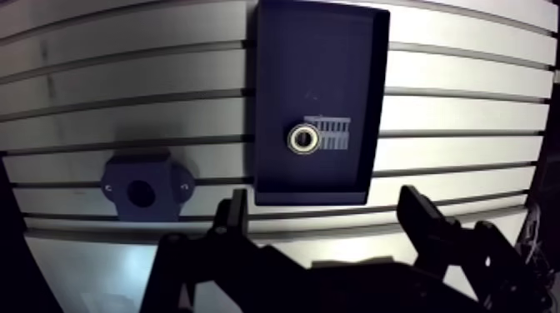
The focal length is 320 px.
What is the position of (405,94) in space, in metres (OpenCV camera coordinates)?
(0.154, -0.073, 0.330)

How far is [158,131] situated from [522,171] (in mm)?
509

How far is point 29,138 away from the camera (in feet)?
1.08

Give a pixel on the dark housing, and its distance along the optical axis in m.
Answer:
(142, 187), 0.344 m

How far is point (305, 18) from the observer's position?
29.1cm

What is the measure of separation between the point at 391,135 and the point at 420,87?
65 millimetres

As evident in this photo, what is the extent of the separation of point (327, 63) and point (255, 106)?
0.09 meters

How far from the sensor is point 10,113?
1.032 ft

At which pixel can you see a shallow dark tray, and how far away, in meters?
(380, 100), 0.302 meters

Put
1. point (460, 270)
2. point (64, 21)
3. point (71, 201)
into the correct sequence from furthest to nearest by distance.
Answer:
1. point (460, 270)
2. point (71, 201)
3. point (64, 21)

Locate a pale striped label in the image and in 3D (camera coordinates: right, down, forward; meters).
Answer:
(332, 133), at (0.069, -0.028, 0.336)

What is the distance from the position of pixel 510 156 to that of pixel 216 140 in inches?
15.91

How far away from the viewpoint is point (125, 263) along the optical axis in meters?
0.39

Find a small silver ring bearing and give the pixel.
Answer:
[303,138]

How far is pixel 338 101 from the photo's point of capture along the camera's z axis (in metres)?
0.32

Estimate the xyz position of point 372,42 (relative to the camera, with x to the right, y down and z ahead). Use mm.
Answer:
(106, -120, 298)

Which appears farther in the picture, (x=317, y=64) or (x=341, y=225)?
(x=341, y=225)

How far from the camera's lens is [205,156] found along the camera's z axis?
13.73 inches

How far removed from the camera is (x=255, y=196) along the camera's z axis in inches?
13.42

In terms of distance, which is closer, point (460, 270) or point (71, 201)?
point (71, 201)

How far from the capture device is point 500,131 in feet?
1.15
